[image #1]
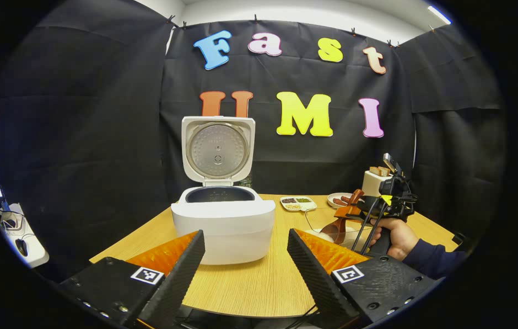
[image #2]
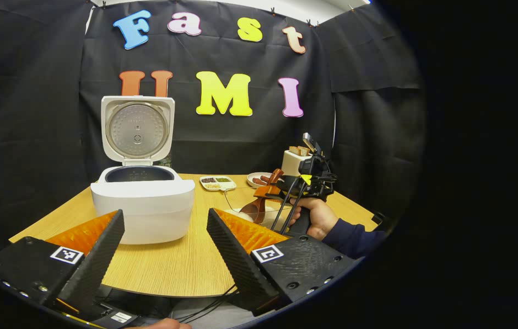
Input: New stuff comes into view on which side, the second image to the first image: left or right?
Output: left
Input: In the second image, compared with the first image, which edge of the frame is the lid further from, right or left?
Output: right
